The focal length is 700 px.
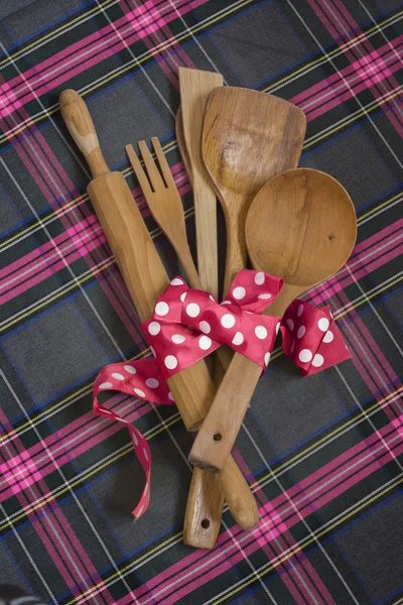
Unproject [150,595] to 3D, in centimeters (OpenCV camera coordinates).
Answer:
(-5, 28, 67)

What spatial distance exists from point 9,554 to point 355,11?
67cm

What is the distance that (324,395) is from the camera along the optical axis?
71 cm

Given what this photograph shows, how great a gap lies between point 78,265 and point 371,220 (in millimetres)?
307

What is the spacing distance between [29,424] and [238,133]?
0.35 meters

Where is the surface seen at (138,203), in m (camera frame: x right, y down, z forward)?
(-0.06, -0.10, 0.71)

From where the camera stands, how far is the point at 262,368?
2.08ft

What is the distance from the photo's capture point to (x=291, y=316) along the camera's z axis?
27.3 inches

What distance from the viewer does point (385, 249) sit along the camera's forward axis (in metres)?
0.73

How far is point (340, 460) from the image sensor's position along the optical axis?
70cm

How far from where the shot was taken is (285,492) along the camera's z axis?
27.2 inches

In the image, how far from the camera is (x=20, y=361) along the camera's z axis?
0.69 m

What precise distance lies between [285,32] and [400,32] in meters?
0.13

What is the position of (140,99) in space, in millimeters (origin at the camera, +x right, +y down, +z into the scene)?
(-64, -213, 736)

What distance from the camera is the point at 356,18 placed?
764mm

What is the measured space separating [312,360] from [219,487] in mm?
152

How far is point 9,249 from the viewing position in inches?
27.8

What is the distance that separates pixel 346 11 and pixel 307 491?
512mm
